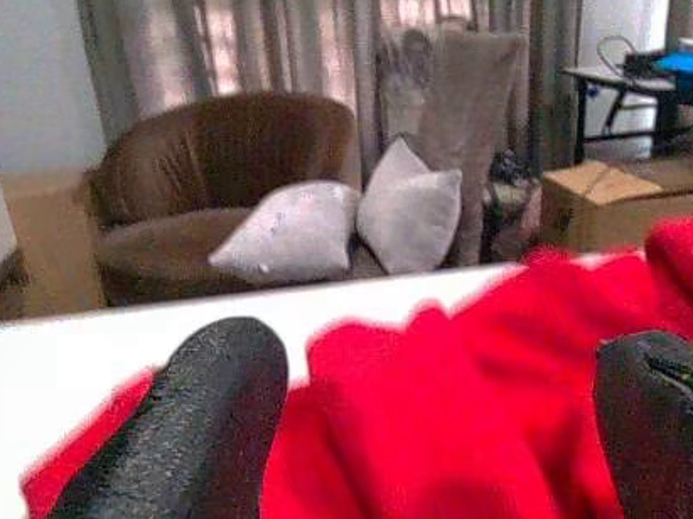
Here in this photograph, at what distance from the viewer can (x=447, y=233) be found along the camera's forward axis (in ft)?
3.90

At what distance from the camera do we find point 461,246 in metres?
1.22

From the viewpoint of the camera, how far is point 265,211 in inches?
50.33

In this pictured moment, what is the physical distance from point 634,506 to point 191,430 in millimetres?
59

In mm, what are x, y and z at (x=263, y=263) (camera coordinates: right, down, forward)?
(-141, 11, 1182)

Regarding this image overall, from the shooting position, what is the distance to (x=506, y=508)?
14.3 centimetres

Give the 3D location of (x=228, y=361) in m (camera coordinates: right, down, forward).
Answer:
(-0.015, 0.013, 0.085)

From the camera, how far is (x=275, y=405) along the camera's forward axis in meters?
0.10

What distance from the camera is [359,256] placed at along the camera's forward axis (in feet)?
4.20

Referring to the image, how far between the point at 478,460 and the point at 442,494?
12mm

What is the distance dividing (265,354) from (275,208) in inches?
46.71

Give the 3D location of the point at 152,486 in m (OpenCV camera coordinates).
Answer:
(-0.018, 0.021, 0.062)

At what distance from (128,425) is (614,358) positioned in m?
0.07

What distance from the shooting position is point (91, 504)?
0.06m

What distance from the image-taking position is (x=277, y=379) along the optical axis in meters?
0.10

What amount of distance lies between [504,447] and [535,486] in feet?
0.04

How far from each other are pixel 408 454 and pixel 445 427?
0.01 m

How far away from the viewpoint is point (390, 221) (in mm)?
1220
